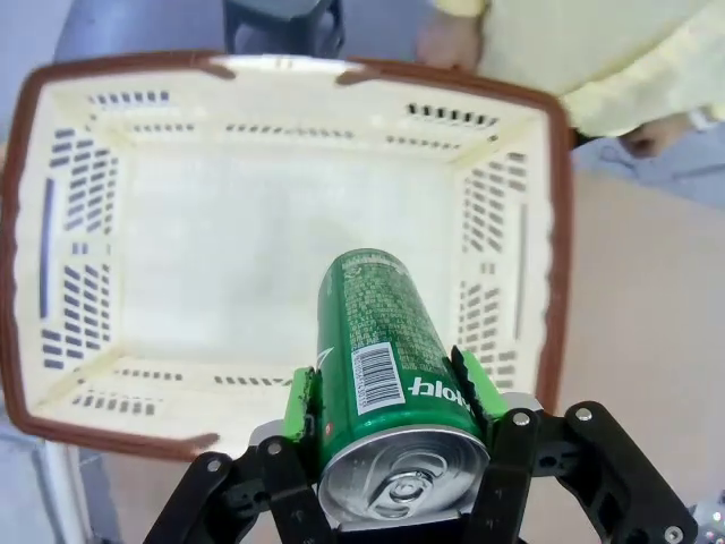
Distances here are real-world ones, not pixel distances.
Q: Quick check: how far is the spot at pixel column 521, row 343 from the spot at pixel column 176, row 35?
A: 50.9 in
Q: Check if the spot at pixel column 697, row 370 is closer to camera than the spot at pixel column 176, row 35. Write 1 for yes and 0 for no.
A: 1
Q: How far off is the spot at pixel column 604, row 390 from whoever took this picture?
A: 19.7 in
